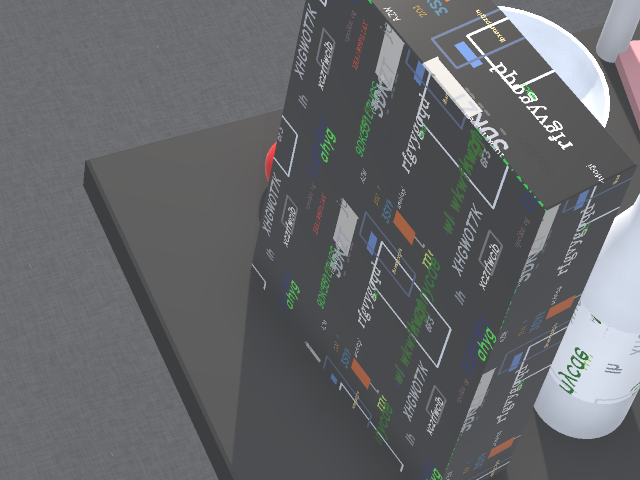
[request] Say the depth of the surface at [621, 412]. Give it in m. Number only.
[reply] 1.24
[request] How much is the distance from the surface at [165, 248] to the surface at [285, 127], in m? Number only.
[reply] 0.16
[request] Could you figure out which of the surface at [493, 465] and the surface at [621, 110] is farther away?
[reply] surface at [621, 110]
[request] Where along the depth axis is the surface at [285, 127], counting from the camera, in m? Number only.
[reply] 1.16
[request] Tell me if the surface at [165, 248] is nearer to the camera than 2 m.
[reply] yes
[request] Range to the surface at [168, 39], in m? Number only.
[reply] 2.27
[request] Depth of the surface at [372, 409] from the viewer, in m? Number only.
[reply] 1.22
